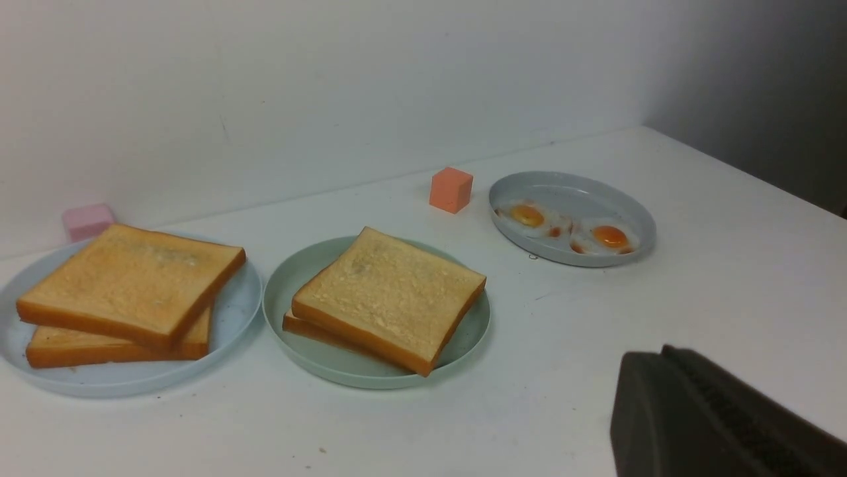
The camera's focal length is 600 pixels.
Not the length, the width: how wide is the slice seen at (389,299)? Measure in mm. 113 millimeters.
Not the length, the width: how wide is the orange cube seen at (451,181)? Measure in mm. 46 millimeters.
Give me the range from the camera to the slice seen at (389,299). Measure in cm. 45.3 centimeters.
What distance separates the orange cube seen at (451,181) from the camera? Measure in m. 0.657 meters.
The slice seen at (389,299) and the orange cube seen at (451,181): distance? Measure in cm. 23.9 centimeters.
